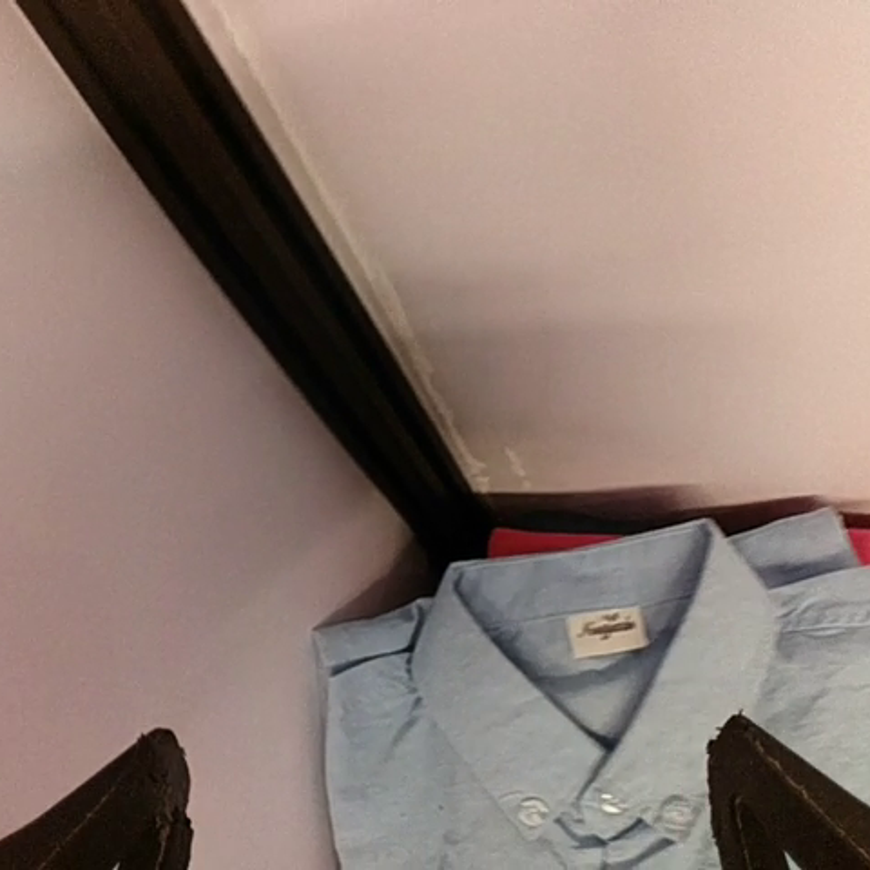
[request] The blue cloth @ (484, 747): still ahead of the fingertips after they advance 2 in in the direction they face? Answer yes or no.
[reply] yes
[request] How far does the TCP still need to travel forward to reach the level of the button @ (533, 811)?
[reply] about 7.8 cm
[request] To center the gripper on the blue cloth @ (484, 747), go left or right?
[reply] right
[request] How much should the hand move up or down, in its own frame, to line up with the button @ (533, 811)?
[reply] 14.3 cm down
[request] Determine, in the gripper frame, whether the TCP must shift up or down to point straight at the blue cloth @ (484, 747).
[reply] down
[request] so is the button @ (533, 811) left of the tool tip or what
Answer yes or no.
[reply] no
